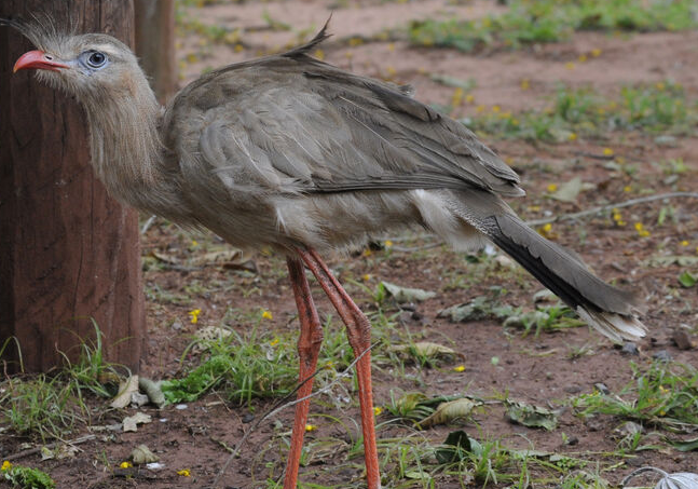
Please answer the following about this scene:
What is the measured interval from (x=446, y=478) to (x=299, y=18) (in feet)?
37.2

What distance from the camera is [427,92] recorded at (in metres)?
14.8

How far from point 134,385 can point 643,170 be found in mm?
4862

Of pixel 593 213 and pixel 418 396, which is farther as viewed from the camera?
pixel 593 213

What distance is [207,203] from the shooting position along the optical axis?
642 cm

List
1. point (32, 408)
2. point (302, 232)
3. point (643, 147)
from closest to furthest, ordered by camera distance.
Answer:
1. point (302, 232)
2. point (32, 408)
3. point (643, 147)

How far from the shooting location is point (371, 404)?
6514mm

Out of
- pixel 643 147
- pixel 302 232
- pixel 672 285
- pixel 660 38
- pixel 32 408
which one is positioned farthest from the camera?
pixel 660 38

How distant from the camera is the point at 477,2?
18992 mm

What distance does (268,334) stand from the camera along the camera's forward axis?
8.80m

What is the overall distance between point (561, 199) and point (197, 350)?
3273 millimetres

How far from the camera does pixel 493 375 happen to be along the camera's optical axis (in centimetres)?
838

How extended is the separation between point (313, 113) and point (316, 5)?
12509mm

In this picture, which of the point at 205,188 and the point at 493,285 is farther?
the point at 493,285

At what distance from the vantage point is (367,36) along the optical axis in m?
17.0

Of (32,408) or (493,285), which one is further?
(493,285)

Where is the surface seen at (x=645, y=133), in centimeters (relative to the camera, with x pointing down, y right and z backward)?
(-66, 176, -1329)

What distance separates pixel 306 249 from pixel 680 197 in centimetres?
511

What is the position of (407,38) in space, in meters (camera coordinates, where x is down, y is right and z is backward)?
(-1.56, 0.44, -17.01)

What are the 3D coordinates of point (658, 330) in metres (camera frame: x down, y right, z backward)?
(0.34, 1.23, -8.88)

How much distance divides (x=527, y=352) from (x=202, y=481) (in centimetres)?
196

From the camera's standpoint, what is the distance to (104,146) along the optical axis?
21.5ft

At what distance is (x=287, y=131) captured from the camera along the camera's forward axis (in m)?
6.38
